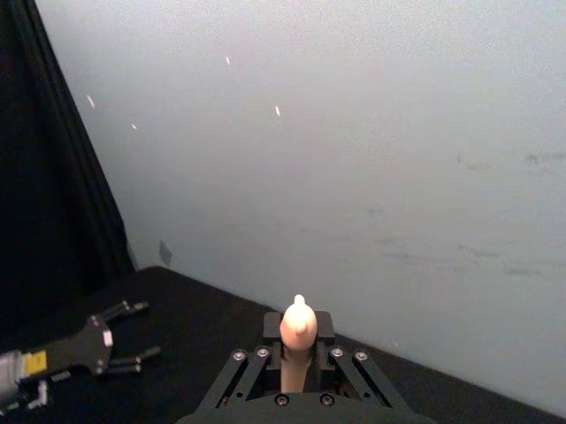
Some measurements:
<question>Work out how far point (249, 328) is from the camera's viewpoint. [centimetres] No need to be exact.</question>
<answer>I'd estimate 61 cm.</answer>
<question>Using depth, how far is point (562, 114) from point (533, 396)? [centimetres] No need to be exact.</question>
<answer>It's about 31 cm.</answer>
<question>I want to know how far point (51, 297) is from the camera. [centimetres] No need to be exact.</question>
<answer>Around 95 cm.</answer>
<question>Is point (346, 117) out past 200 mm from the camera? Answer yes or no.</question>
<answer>yes</answer>
